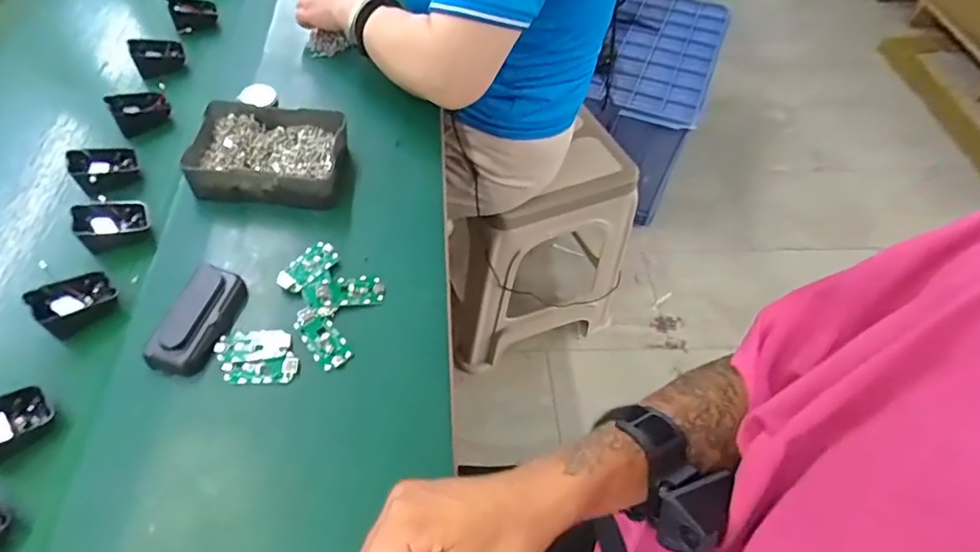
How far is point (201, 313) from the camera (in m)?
0.464
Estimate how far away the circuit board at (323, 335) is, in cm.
47.7
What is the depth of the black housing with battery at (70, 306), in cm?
48.9
